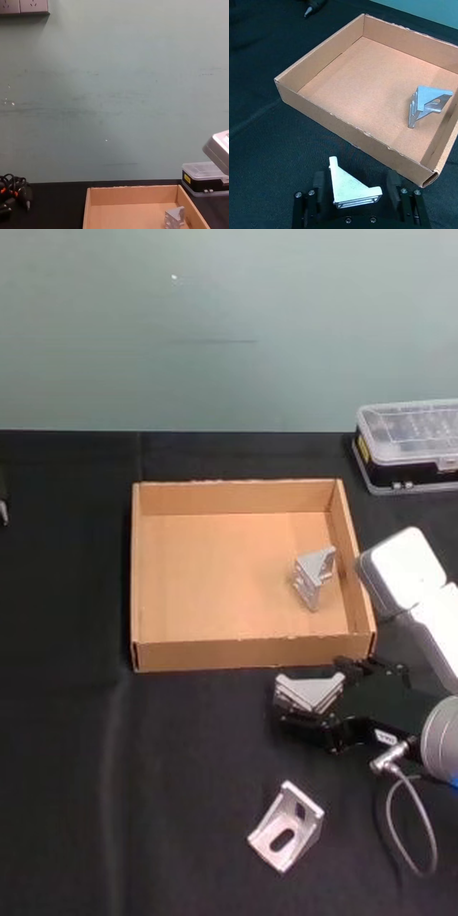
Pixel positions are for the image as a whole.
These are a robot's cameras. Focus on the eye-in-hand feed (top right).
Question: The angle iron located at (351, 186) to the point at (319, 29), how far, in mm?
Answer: Close to 311 millimeters.

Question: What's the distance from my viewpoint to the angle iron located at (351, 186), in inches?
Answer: It's roughly 6.2 inches from the lens.

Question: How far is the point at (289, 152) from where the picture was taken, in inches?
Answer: Close to 8.3 inches.

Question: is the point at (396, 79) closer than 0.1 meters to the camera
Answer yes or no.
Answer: no

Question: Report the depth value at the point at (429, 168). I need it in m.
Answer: Roughly 0.180 meters from the viewpoint.

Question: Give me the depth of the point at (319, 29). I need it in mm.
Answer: Roughly 364 millimeters.

